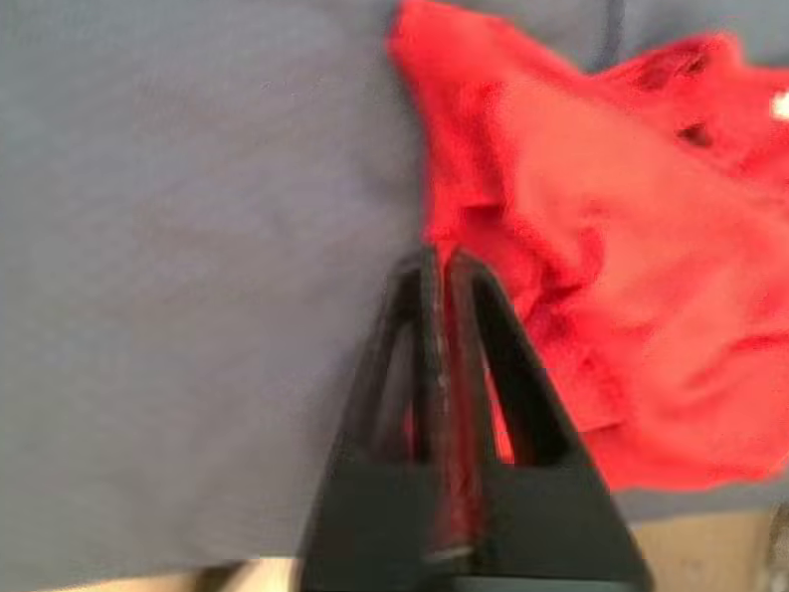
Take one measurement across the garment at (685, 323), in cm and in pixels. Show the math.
Actual size ≈ 22.0 cm
Edges: (671, 487), (711, 35)
Size in pixels = sqrt((711 - 671)^2 + (487 - 35)^2) = 454 px
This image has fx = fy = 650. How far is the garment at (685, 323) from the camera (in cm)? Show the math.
Depth = focal length * actual size / size in pixels = 650 * 22.0 / 454 = 31.5 cm
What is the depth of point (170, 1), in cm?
24.0
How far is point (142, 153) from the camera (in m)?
0.239
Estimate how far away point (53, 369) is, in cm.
23.5
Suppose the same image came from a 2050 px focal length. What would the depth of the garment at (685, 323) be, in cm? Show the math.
Depth = focal length * actual size / size in pixels = 2050 * 22.0 / 454 = 99.3 cm
